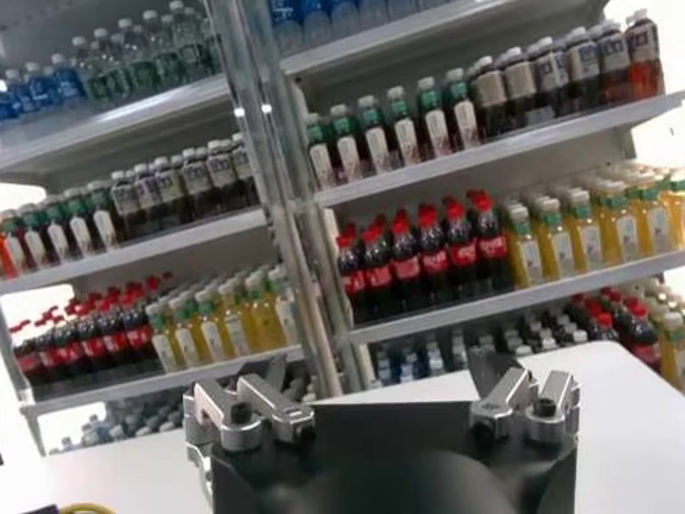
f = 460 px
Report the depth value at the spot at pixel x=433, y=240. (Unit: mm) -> 1122
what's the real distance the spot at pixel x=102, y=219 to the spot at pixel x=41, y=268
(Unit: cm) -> 24.7
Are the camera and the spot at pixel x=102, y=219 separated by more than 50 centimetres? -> Yes
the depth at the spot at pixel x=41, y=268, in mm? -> 1341
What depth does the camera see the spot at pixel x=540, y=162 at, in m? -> 1.356
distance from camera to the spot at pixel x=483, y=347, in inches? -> 48.3
